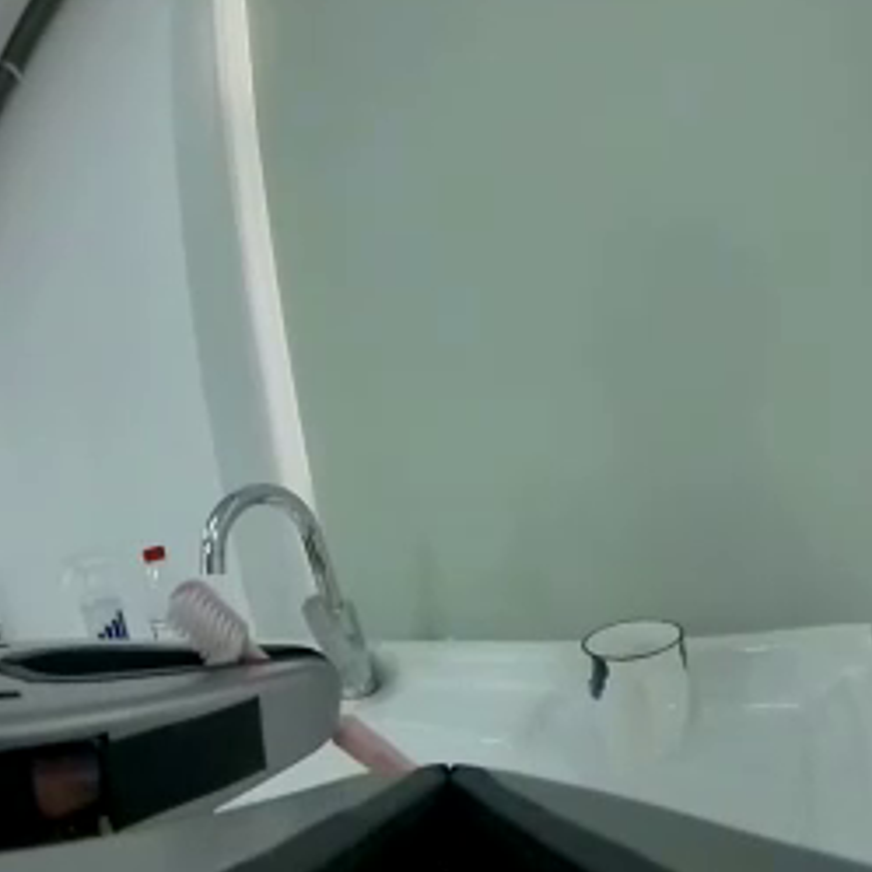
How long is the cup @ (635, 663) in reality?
About 11 centimetres.
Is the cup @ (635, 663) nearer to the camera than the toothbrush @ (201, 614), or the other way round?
The toothbrush is in front.
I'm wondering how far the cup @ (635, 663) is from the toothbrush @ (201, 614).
That's roughly 30 centimetres.
